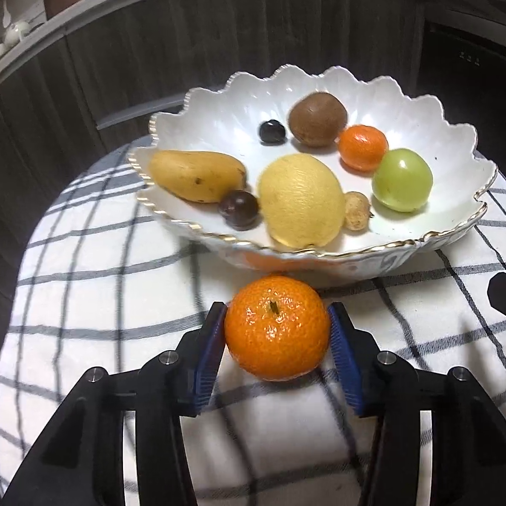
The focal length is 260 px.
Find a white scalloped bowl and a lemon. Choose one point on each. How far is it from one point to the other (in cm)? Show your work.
White scalloped bowl: at (221, 120), depth ≈ 25.7 cm
Lemon: at (302, 205), depth ≈ 14.5 cm
Offset across the image ≈ 13.3 cm
Depth offset = 25.7 - 14.5 = 11.2 cm
Distance = √(offset across the image² + depth offset²) = √(13.3² + 11.2²) = 17.4 cm
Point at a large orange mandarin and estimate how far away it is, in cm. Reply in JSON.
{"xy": [276, 318], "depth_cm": 9.6}
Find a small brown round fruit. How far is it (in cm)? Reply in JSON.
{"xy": [316, 120], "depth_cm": 22.4}
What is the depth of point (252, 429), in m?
0.111
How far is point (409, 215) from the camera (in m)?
0.184
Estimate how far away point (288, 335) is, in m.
0.093
